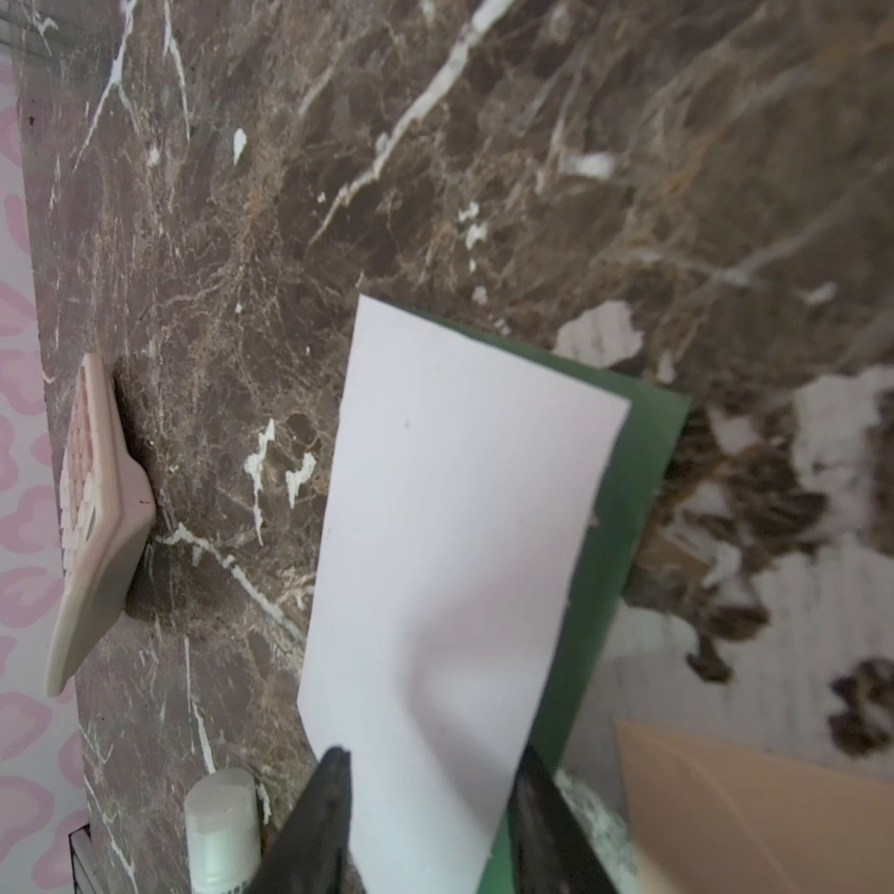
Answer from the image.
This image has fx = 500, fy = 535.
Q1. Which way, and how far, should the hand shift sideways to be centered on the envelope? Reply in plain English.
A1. That's 5.1 centimetres right.

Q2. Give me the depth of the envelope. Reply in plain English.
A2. 7.9 centimetres or so.

